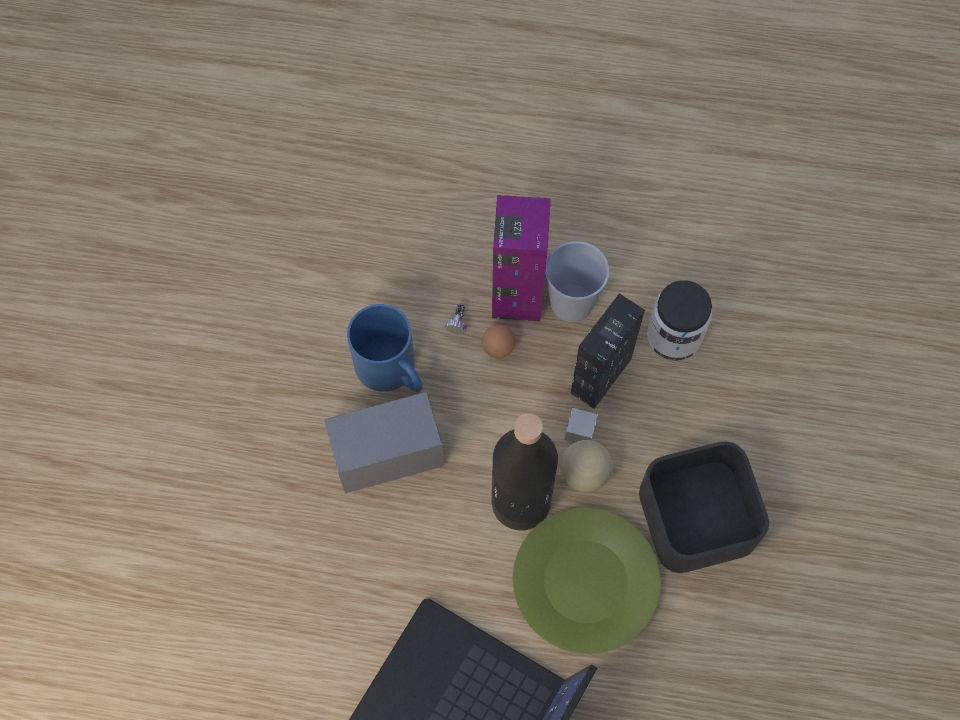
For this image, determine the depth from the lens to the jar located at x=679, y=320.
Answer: ~174 cm
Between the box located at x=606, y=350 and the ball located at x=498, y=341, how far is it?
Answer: ~19 cm
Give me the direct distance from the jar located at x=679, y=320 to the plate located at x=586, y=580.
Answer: ~35 cm
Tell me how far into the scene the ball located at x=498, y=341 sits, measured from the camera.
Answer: ~180 cm
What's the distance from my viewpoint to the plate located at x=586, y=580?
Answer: ~172 cm
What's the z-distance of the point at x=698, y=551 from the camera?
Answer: ~174 cm
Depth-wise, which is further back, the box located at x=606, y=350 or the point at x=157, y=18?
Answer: The point at x=157, y=18
